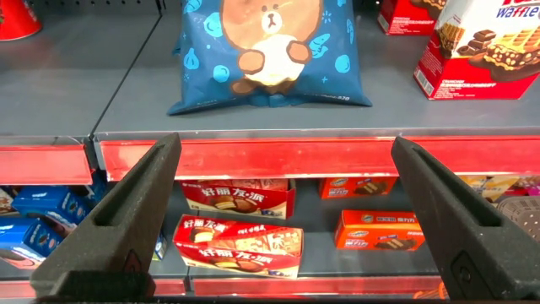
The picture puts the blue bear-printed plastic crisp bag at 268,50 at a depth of 0.234 m.
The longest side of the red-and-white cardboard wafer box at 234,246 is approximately 0.237 m.
